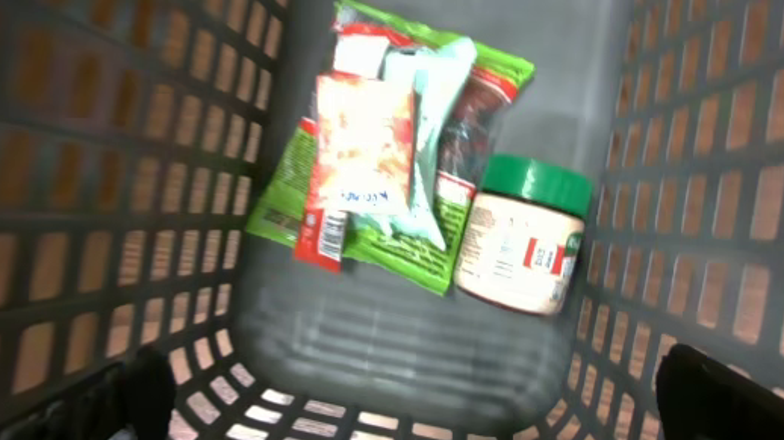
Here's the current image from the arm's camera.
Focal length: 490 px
**Question:** Tell me whether the barcode @ [333, 221] is left or right of the basket @ [129, 46] in the image.
**Answer:** right

**Question:** Which way, up or down in the image, would the basket @ [129, 46] have to slide to end up at the barcode @ [333, 221]?
**Answer:** down

**Question:** If the barcode @ [333, 221] stays put, does the basket @ [129, 46] need a nudge closer to the camera or farther from the camera to meet it?
**Answer:** farther

